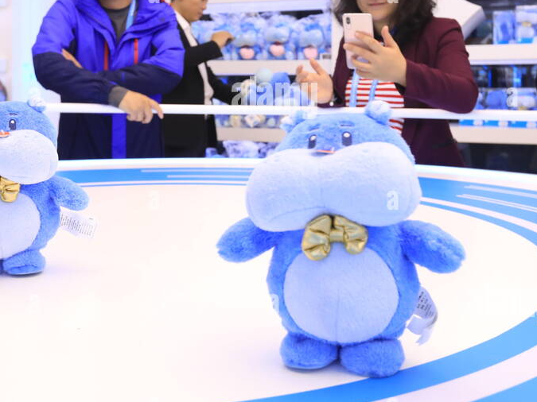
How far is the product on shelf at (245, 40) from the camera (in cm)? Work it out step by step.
Edge pixels: (247, 15), (247, 60)
True span ≈ 29.3 cm
Span in the image = 60 - 15 = 45 px
Focal length ≈ 750 px
Depth = focal length · true span / span in the image = 750 · 29.3 / 45 = 488.3 cm
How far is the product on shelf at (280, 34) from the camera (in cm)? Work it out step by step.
Edge pixels: (277, 14), (280, 59)
True span ≈ 29.5 cm
Span in the image = √((280 - 277)² + (59 - 14)²) = 45 px
Depth = focal length · true span / span in the image = 750 · 29.5 / 45 = 491.7 cm
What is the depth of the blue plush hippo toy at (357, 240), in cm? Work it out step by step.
Edge pixels: (280, 141), (401, 368)
True span ≈ 21.1 cm
Span in the image = √((401 - 280)² + (368 - 141)²) = 257 px
Depth = focal length · true span / span in the image = 750 · 21.1 / 257 = 61.6 cm
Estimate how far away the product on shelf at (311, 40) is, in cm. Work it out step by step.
Edge pixels: (320, 14), (320, 60)
True span ≈ 29.7 cm
Span in the image = 60 - 14 = 46 px
Depth = focal length · true span / span in the image = 750 · 29.7 / 46 = 484.2 cm
